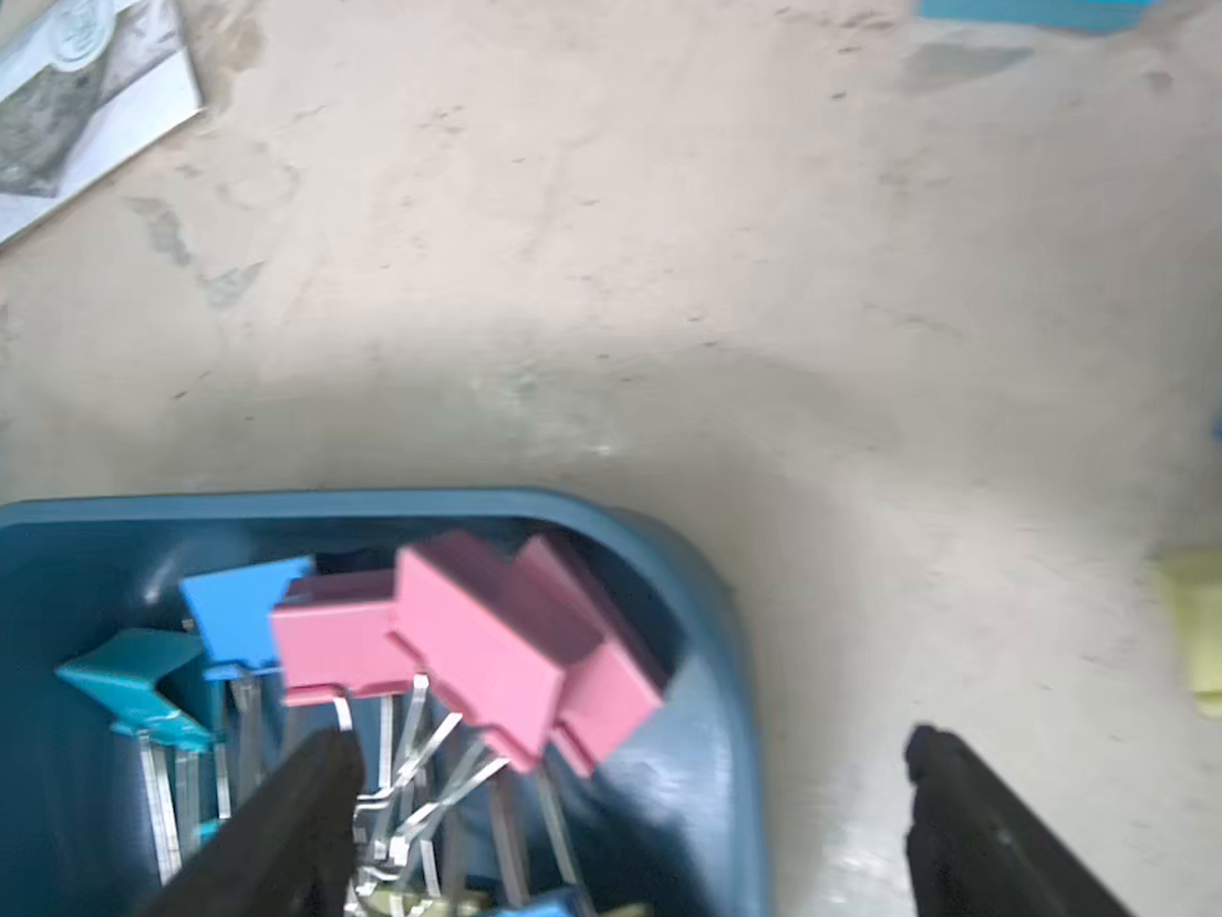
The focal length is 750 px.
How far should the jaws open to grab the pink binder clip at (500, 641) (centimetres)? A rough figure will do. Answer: approx. 5 cm
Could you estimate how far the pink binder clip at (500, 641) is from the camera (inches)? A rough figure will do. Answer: approx. 7 in
